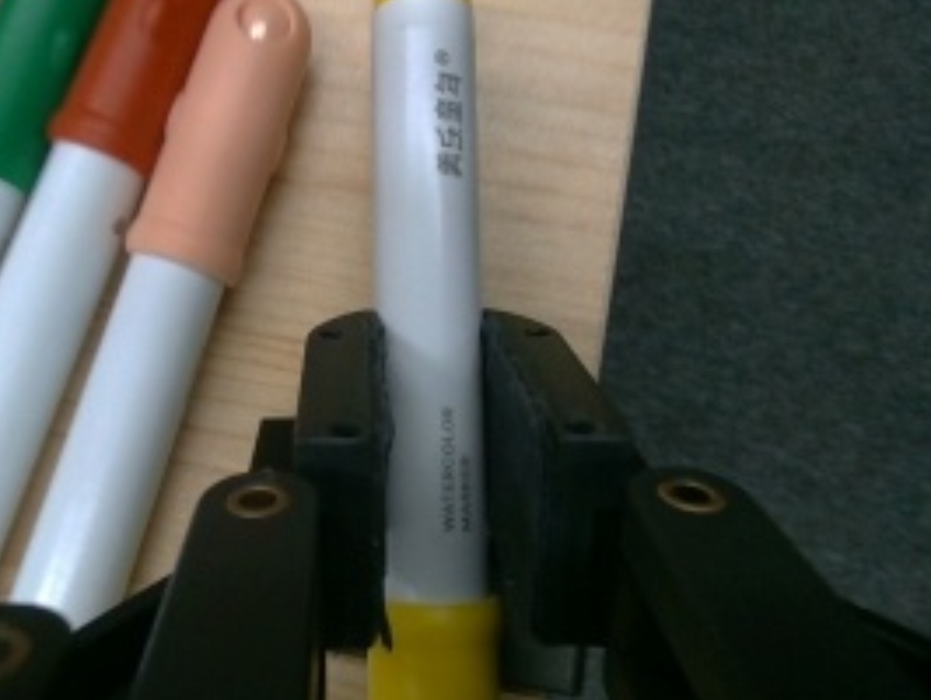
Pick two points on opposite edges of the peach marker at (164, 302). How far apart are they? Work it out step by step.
Actual size ≈ 1.4 cm
Endpoints: (120, 287), (213, 319)
Size in the image = √((213 − 120)² + (319 − 287)²) = 98 px
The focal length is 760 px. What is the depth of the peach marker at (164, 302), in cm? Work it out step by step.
Depth = focal length × actual size / size in the image = 760 × 1.4 / 98 = 10.9 cm
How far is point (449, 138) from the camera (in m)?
0.091
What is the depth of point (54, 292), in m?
0.112
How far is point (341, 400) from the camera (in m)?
0.077
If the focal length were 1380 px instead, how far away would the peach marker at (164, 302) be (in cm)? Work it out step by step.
Depth = focal length × actual size / size in the image = 1380 × 1.4 / 98 = 19.7 cm
